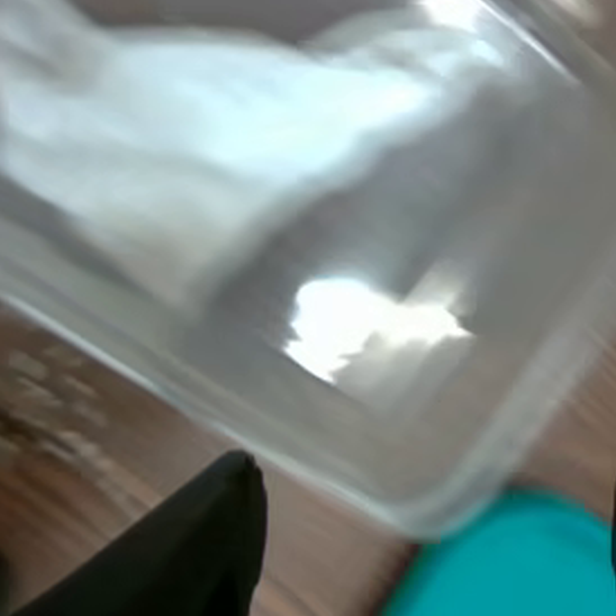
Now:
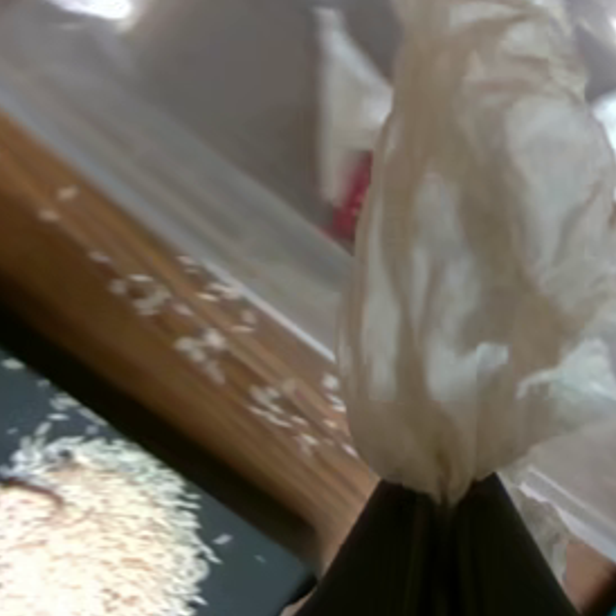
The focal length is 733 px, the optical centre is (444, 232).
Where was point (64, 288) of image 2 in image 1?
out of view
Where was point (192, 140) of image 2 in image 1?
out of view
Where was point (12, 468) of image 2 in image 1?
out of view
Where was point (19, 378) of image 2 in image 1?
out of view
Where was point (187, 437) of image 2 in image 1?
out of view
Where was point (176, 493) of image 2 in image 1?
out of view
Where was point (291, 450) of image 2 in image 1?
out of view
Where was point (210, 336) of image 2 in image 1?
out of view
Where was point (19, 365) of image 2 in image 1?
out of view
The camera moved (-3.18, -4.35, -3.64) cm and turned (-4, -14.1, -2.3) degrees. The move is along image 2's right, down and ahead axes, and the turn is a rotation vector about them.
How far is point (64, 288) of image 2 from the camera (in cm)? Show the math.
Match in image 1: out of view, so can't triangulate
Depth ~ 30.6 cm
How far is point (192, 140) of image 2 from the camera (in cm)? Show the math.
Match in image 1: out of view, so can't triangulate
Depth ~ 30.3 cm
